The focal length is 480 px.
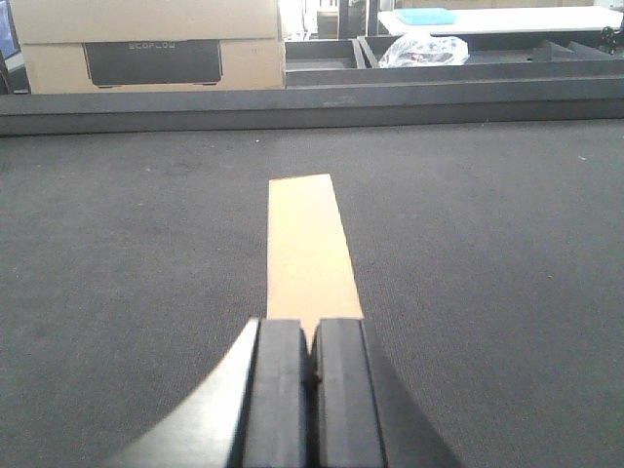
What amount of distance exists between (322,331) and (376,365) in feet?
0.05

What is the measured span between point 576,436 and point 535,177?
0.45m

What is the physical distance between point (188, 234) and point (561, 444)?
17.46 inches

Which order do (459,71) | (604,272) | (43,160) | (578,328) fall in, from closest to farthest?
(578,328) → (604,272) → (43,160) → (459,71)

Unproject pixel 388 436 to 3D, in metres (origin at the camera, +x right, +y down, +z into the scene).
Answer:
(0.014, 0.035, 0.076)

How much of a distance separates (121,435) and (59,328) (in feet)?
0.51

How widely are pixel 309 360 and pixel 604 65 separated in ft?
4.08

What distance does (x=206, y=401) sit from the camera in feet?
0.28

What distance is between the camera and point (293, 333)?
10.4cm

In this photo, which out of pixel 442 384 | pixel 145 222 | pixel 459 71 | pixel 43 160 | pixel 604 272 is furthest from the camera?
pixel 459 71

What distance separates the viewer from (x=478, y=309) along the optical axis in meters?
0.48

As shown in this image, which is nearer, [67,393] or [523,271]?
[67,393]

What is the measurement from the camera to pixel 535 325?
1.499ft

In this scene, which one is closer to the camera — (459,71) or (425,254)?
(425,254)

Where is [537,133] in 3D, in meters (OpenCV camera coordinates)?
(0.423, -0.143, 0.872)

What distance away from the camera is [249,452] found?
0.248 ft

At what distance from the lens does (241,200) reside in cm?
68.3

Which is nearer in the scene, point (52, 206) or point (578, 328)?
point (578, 328)

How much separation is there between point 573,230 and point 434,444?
23.84 inches

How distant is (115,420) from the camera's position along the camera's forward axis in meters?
0.38

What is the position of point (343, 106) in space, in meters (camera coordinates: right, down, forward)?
(0.079, -0.201, 0.911)

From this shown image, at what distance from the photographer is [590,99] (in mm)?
912

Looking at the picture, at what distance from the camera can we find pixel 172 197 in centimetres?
70.0
